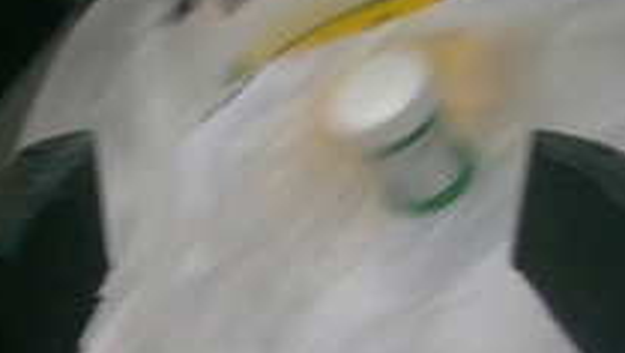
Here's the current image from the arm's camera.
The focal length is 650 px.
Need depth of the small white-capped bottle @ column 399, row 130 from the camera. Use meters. 0.236 m
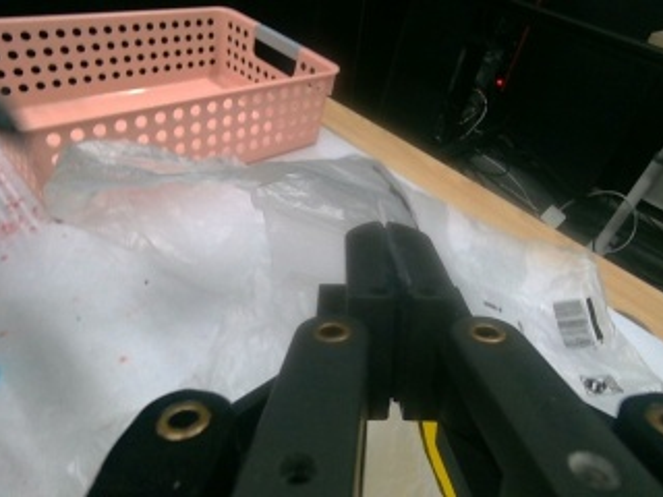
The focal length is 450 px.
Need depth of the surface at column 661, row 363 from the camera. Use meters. 0.324 m
